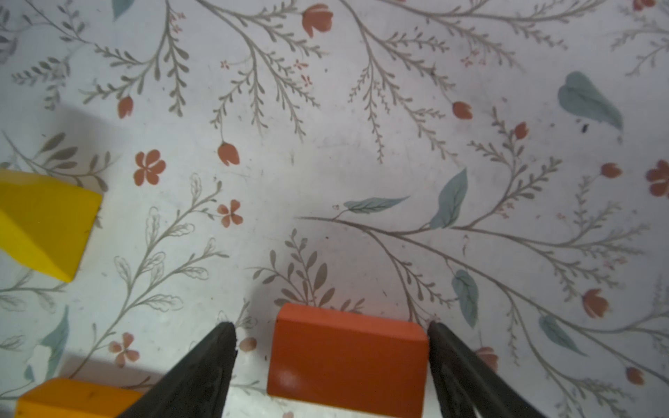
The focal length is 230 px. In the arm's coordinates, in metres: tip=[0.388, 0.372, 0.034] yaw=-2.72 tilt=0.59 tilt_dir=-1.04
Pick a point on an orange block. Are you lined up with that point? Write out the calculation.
Orange block: pixel (347, 360)
Spot straight below the gripper: (329, 337)
Error right in the picture ~ 0.007 m
Error up in the picture ~ -0.006 m
Picture right, in the arm's axes = (cos(yaw), sin(yaw)) = (cos(-2.72), sin(-2.72)) = (-0.912, -0.409)
Picture up, in the arm's axes = (-sin(yaw), cos(yaw)) = (0.409, -0.912)
Move = error right * picture right + error up * picture up = 0.007 * (-0.912, -0.409) + (-0.006) * (0.409, -0.912) = (-0.009, 0.003) m
Goal = tip + move = (0.388, 0.372) + (-0.009, 0.003) = (0.379, 0.375) m
Length of the move = sqrt((-0.009)**2 + 0.003**2) = 0.009 m
Lined up (within 0.02 m)? 0.009 < 0.02, so yes
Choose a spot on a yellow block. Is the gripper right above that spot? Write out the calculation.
Yellow block: pixel (63, 398)
Spot straight below the gripper: (329, 337)
Error right in the picture ~ -0.111 m
Error up in the picture ~ -0.025 m
Picture right, in the arm's axes = (cos(yaw), sin(yaw)) = (cos(-2.72), sin(-2.72)) = (-0.912, -0.409)
Picture up, in the arm's axes = (-sin(yaw), cos(yaw)) = (0.409, -0.912)
Move = error right * picture right + error up * picture up = -0.111 * (-0.912, -0.409) + (-0.025) * (0.409, -0.912) = (0.091, 0.068) m
Goal = tip + move = (0.388, 0.372) + (0.091, 0.068) = (0.479, 0.440) m
Length of the move = sqrt(0.091**2 + 0.068**2) = 0.114 m
Lined up (within 0.02 m)? 0.114 >= 0.02, so no
